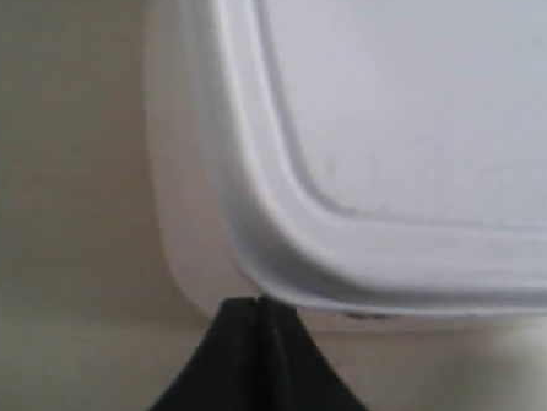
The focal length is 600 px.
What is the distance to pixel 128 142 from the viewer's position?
0.557ft

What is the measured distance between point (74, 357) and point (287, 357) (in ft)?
0.236

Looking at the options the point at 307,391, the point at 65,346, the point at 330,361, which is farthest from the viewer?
the point at 330,361

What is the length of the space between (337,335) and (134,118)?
0.086 m

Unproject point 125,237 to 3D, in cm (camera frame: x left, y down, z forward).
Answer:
(3.9, 0.8, 15.9)

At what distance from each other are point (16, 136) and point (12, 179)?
1.2 centimetres

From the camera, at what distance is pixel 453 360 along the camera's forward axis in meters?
0.191

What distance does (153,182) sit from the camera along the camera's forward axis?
0.168m

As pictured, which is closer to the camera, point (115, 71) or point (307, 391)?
point (307, 391)

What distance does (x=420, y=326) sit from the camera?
0.190 m

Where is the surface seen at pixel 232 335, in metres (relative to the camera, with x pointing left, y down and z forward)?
(0.007, 0.021, 0.098)

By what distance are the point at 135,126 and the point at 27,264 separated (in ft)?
0.163

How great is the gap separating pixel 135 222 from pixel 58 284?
26 mm

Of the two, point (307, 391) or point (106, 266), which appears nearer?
point (307, 391)

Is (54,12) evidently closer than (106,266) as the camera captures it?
No

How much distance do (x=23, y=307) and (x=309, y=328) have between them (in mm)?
76

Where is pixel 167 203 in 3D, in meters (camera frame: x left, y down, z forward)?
(0.029, -0.001, 0.166)

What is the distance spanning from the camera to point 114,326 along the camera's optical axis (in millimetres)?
150

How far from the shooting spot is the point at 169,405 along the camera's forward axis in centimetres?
7.8

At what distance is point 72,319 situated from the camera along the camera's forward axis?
0.479ft

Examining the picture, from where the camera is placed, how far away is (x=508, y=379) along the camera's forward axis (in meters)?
0.197

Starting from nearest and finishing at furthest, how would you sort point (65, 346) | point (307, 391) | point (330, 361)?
point (307, 391) < point (65, 346) < point (330, 361)

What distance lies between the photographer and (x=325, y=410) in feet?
0.259
